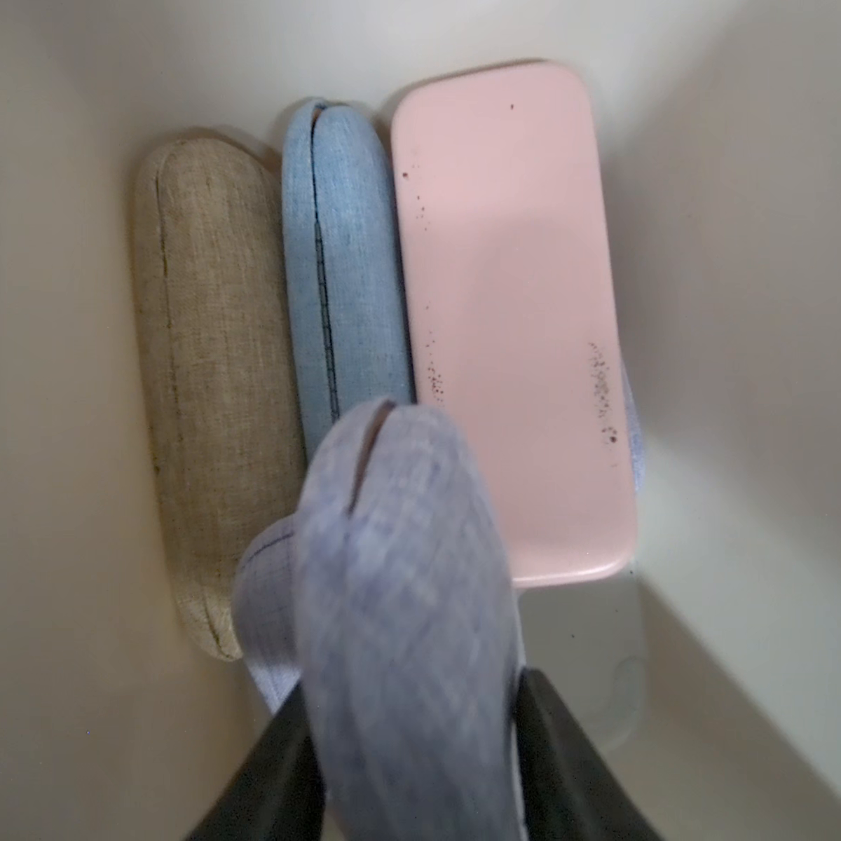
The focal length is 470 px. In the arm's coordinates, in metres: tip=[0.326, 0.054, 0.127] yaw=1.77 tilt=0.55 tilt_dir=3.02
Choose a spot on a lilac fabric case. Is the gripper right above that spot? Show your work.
Lilac fabric case: at (401, 547)
Where the gripper would land: (433, 689)
Gap right in the image ≈ -0.010 m
Gap up in the image ≈ 0.031 m
Image right, in the arm's axes = (cos(yaw), sin(yaw)) = (cos(1.77), sin(1.77)) = (-0.198, 0.980)
Image up, in the arm's axes = (-sin(yaw), cos(yaw)) = (-0.980, -0.198)
Move = gap right × image right + gap up × image up = -0.010 × (-0.198, 0.980) + 0.031 × (-0.980, -0.198) = (-0.028, -0.016) m
Goal = tip + move = (0.326, 0.054) + (-0.028, -0.016) = (0.298, 0.038) m
Distance to move = √((-0.028)² + (-0.016)²) = 0.032 m
Lined up (within 0.02 m)? 0.032 ≥ 0.02, so no
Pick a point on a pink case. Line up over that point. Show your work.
Pink case: at (503, 291)
Where the gripper would land: (433, 689)
Gap right in the image ≈ 0.032 m
Gap up in the image ≈ 0.093 m
Image right, in the arm's axes = (cos(yaw), sin(yaw)) = (cos(1.77), sin(1.77)) = (-0.198, 0.980)
Image up, in the arm's axes = (-sin(yaw), cos(yaw)) = (-0.980, -0.198)
Move = gap right × image right + gap up × image up = 0.032 × (-0.198, 0.980) + 0.093 × (-0.980, -0.198) = (-0.097, 0.013) m
Goal = tip + move = (0.326, 0.054) + (-0.097, 0.013) = (0.229, 0.067) m
Distance to move = √((-0.097)² + 0.013²) = 0.098 m
Already lined up (within 0.02 m)? 0.098 ≥ 0.02, so no
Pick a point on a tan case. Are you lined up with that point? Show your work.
Tan case: at (212, 363)
Where the gripper would land: (433, 689)
Gap right in the image ≈ -0.057 m
Gap up in the image ≈ 0.068 m
Image right, in the arm's axes = (cos(yaw), sin(yaw)) = (cos(1.77), sin(1.77)) = (-0.198, 0.980)
Image up, in the arm's axes = (-sin(yaw), cos(yaw)) = (-0.980, -0.198)
Move = gap right × image right + gap up × image up = -0.057 × (-0.198, 0.980) + 0.068 × (-0.980, -0.198) = (-0.055, -0.069) m
Goal = tip + move = (0.326, 0.054) + (-0.055, -0.069) = (0.271, -0.015) m
Distance to move = √((-0.055)² + (-0.069)²) = 0.088 m
Lined up (within 0.02 m)? 0.088 ≥ 0.02, so no
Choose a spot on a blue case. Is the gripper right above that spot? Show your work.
Blue case: at (343, 256)
Where the gripper would land: (433, 689)
Gap right in the image ≈ -0.019 m
Gap up in the image ≈ 0.101 m
Image right, in the arm's axes = (cos(yaw), sin(yaw)) = (cos(1.77), sin(1.77)) = (-0.198, 0.980)
Image up, in the arm's axes = (-sin(yaw), cos(yaw)) = (-0.980, -0.198)
Move = gap right × image right + gap up × image up = -0.019 × (-0.198, 0.980) + 0.101 × (-0.980, -0.198) = (-0.095, -0.039) m
Goal = tip + move = (0.326, 0.054) + (-0.095, -0.039) = (0.231, 0.015) m
Distance to move = √((-0.095)² + (-0.039)²) = 0.103 m
Lined up (within 0.02 m)? 0.103 ≥ 0.02, so no
